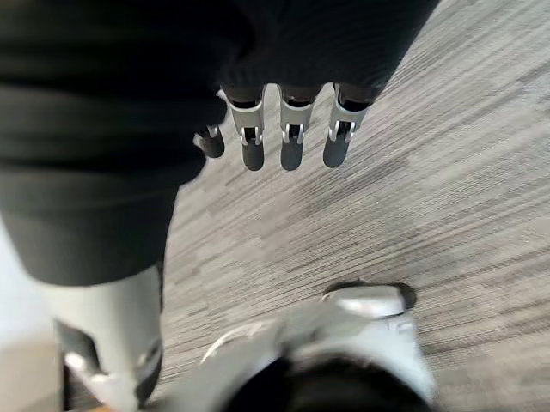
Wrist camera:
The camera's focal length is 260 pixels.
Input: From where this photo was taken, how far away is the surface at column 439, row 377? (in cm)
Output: 47.5
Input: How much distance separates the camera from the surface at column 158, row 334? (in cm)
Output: 9.9
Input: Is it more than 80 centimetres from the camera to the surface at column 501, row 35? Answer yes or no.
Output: No
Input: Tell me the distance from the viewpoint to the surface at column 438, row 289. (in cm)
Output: 49.8
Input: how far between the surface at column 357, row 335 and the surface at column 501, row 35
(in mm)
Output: 671
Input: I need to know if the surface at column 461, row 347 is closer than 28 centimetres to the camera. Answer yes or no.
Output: No
